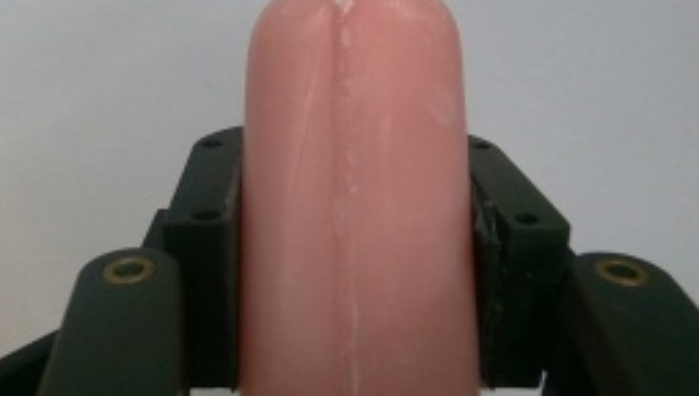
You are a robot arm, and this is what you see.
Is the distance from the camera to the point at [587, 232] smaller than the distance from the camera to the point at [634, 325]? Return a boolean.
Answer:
False
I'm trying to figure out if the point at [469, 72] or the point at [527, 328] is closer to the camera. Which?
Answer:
It's the point at [527, 328].
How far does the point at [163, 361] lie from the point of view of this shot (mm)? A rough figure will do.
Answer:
61 mm from the camera.
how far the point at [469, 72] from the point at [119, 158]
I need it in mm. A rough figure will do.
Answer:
About 131 mm, straight-line.
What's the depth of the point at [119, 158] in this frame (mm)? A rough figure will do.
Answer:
193 mm, roughly.
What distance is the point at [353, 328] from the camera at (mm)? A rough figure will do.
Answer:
About 74 mm.
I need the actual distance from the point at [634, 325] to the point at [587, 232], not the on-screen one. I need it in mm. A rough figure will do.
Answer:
approx 153 mm
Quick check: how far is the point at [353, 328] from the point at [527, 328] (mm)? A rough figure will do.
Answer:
My estimate is 25 mm.
